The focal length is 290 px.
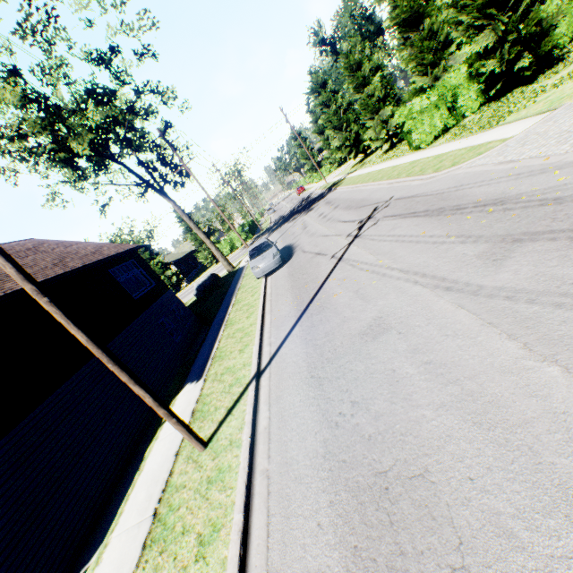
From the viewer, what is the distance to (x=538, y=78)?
49.2ft

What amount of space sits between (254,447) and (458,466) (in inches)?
134

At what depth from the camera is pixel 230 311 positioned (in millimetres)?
14414

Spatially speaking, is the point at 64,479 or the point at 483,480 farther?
the point at 64,479

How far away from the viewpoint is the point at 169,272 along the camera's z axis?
151ft

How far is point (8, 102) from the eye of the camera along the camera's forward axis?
16.7 m

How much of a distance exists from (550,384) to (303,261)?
11.3 metres

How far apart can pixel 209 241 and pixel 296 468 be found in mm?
25268

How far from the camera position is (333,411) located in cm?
471

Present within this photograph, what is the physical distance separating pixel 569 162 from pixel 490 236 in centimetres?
274

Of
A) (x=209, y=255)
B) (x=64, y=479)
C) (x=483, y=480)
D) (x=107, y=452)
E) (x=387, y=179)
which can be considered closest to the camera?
(x=483, y=480)

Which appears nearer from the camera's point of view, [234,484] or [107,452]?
[234,484]

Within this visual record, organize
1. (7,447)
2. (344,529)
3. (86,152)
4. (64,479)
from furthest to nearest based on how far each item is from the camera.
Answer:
(86,152)
(64,479)
(7,447)
(344,529)

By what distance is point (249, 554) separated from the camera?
3623 millimetres

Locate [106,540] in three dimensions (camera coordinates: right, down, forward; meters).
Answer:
(-3.43, 4.82, 5.45)

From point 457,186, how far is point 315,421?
8886mm

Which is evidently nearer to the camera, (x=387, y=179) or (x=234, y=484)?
(x=234, y=484)

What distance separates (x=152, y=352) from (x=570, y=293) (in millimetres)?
15368

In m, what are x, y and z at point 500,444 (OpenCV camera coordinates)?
(2.18, 1.61, 2.92)

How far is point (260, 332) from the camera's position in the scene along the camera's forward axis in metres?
9.44

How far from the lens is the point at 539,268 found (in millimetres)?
4484

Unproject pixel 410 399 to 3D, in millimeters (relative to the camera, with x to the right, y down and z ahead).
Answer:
(1728, 1578, 3992)

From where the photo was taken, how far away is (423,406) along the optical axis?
149 inches
